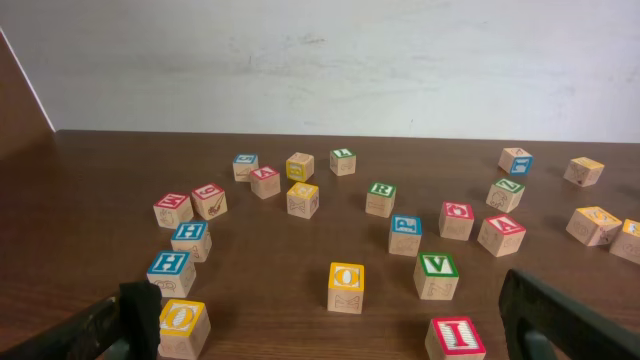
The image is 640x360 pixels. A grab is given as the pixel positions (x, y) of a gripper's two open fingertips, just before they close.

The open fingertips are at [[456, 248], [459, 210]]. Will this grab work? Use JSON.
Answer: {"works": true}

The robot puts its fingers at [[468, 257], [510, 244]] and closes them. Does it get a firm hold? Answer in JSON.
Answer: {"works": false, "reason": "misses"}

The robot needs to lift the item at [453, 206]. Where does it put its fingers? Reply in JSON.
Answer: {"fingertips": [[437, 236], [475, 223]]}

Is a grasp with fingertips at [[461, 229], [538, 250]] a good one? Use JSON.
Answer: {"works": false, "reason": "blocked"}

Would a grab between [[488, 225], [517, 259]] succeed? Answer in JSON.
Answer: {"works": true}

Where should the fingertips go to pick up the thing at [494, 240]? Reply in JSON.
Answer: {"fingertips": [[479, 224], [528, 256]]}

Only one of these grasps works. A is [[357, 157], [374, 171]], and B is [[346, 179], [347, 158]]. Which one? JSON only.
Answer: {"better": "B", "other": "misses"}

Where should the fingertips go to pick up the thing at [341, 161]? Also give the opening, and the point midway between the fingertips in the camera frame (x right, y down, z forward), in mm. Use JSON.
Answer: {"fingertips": [[325, 165], [358, 168]], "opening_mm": 52, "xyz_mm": [34, -22, 508]}

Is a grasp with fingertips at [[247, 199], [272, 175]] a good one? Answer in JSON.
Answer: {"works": true}

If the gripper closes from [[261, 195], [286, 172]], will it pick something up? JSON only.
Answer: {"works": false, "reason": "blocked"}

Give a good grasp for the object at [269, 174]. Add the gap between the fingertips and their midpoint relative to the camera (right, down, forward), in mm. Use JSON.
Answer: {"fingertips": [[248, 193], [281, 181]], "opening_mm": 53, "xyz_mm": [-76, 9, 455]}

